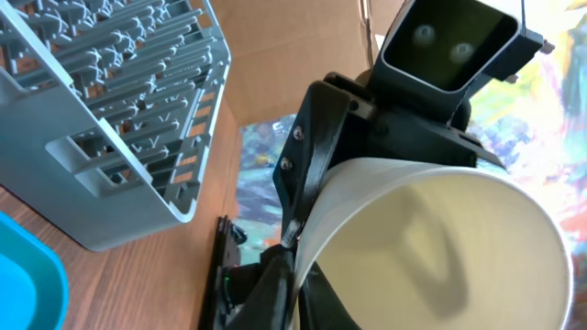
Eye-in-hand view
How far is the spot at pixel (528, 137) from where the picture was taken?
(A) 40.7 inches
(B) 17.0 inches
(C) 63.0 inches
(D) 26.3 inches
A
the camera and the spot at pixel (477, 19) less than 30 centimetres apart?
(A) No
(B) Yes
B
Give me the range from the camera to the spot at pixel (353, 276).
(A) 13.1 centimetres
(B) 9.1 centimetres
A
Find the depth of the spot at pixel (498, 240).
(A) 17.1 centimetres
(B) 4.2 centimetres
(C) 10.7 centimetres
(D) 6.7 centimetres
C
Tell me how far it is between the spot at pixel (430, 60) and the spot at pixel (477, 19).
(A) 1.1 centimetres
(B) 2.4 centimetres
B
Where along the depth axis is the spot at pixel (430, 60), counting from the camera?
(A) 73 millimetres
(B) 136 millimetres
B
